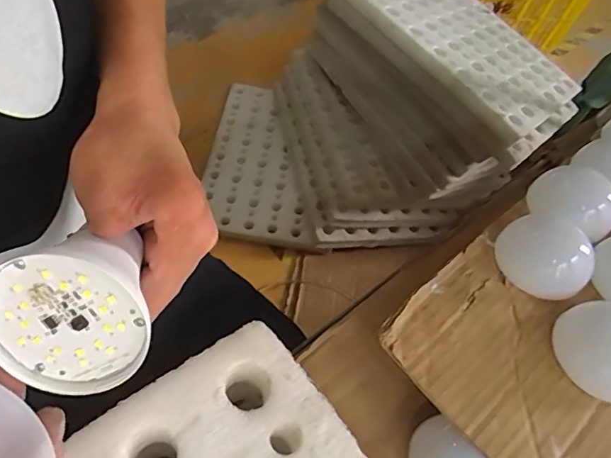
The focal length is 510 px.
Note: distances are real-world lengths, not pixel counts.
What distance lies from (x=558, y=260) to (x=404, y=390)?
14.7 centimetres

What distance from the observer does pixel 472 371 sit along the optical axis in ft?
1.154

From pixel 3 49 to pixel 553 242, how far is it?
1.242ft

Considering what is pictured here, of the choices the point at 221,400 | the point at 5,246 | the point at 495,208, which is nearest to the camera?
the point at 5,246

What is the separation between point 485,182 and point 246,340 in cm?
119.2

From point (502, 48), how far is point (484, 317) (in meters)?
1.048

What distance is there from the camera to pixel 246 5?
1940 millimetres

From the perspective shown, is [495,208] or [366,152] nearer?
[495,208]

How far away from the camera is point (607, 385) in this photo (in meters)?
0.358

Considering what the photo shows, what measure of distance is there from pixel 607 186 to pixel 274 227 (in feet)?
3.173

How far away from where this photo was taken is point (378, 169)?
4.173 ft

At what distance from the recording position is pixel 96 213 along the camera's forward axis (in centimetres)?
21.1

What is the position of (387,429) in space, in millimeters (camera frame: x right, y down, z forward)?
(55, 137, 364)

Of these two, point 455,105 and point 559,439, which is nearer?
point 559,439

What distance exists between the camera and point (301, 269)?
4.319 feet

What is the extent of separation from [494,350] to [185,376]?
210 millimetres

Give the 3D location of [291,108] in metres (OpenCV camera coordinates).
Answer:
(-0.042, -0.355, 1.467)

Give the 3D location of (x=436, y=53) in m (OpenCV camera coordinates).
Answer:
(0.277, -0.374, 1.082)

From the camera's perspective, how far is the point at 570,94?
4.209 ft

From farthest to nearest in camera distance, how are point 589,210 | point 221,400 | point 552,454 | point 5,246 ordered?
point 589,210, point 552,454, point 221,400, point 5,246

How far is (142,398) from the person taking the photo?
10.99 inches

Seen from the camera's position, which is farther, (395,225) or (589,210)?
(395,225)

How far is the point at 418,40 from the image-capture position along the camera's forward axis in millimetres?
1101
